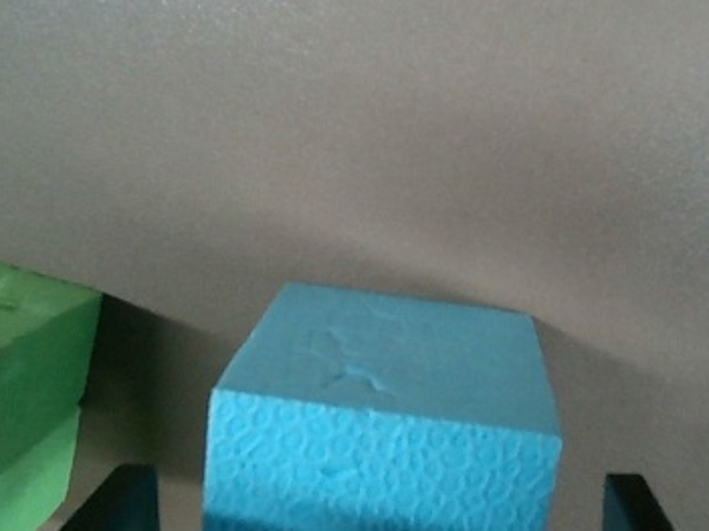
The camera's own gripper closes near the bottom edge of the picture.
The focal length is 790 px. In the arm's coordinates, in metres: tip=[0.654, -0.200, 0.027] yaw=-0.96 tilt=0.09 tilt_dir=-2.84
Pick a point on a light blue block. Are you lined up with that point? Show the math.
Light blue block: at (376, 513)
Going straight down, the gripper lands at: (381, 514)
Error right in the image ≈ 0.002 m
Error up in the image ≈ 0.017 m
Image right, in the arm's axes = (cos(yaw), sin(yaw)) = (cos(-0.96), sin(-0.96)) = (0.574, -0.819)
Image up, in the arm's axes = (-sin(yaw), cos(yaw)) = (0.819, 0.574)
Move = error right × image right + error up × image up = 0.002 × (0.574, -0.819) + 0.017 × (0.819, 0.574) = (0.015, 0.008) m
Target = tip + move = (0.654, -0.200) + (0.015, 0.008) = (0.669, -0.192) m
Distance to move = √(0.015² + 0.008²) = 0.017 m
Lined up (within 0.02 m)? 0.017 < 0.02, so yes
